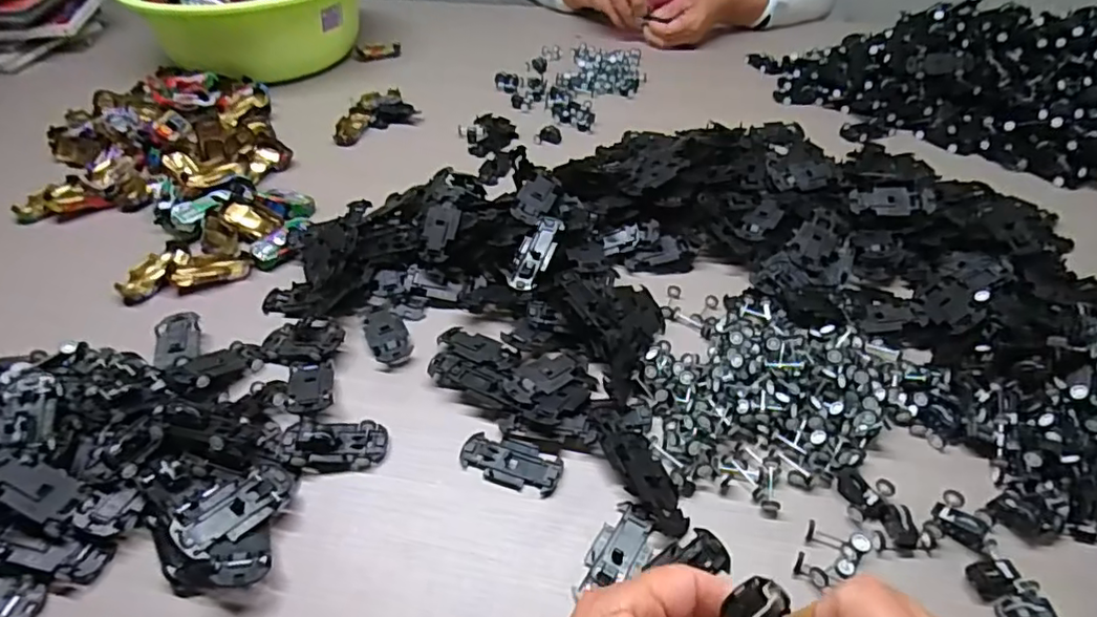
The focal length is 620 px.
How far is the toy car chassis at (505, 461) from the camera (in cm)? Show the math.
Endpoints: (461, 447), (560, 479)
Real size ~ 6.5 cm
Apparent size = sqrt((560 - 461)**2 + (479 - 447)**2) = 104 px
Distance from the camera = focal length * real size / apparent size = 620 * 6.5 / 104 = 38.8 cm
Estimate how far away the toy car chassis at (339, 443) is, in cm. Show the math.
Endpoints: (277, 447), (389, 447)
Real size ~ 7.2 cm
Apparent size = 389 - 277 = 112 px
Distance from the camera = focal length * real size / apparent size = 620 * 7.2 / 112 = 39.9 cm
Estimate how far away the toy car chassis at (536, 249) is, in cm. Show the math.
Endpoints: (553, 217), (517, 290)
Real size ~ 6.6 cm
Apparent size = sqrt((553 - 517)**2 + (290 - 217)**2) = 81 px
Distance from the camera = focal length * real size / apparent size = 620 * 6.6 / 81 = 50.5 cm
